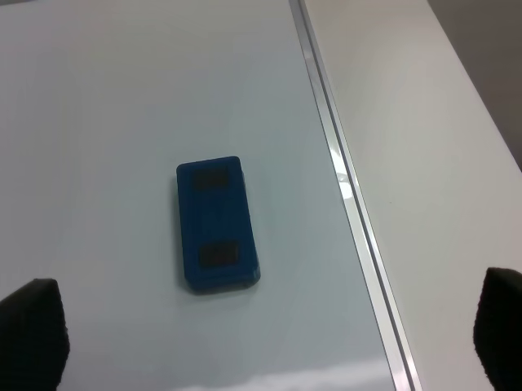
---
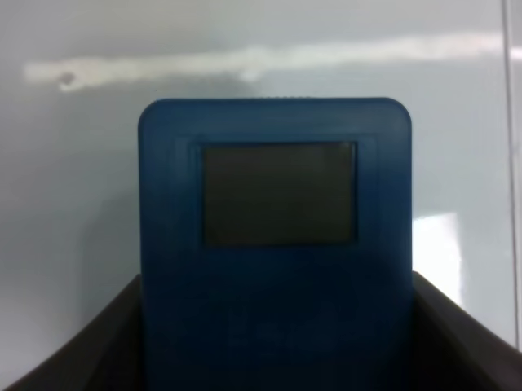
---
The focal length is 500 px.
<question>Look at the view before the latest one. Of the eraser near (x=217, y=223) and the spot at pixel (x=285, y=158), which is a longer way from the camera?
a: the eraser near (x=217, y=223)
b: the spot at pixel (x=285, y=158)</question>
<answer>b</answer>
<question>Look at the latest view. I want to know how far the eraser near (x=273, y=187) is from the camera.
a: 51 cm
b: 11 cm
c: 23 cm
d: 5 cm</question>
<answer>b</answer>
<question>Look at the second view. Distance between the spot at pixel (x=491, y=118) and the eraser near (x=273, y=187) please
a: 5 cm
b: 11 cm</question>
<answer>b</answer>
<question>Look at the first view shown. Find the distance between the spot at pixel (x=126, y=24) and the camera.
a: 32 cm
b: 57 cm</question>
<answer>b</answer>
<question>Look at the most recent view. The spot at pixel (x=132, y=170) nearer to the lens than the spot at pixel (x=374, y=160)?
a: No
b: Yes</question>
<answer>a</answer>
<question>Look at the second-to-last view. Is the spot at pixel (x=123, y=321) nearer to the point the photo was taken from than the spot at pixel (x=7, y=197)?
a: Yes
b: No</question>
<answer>a</answer>
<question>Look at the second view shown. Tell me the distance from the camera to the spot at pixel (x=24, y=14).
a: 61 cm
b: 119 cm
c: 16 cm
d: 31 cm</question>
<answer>c</answer>
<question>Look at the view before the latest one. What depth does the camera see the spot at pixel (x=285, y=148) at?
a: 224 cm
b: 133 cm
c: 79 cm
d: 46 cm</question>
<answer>d</answer>
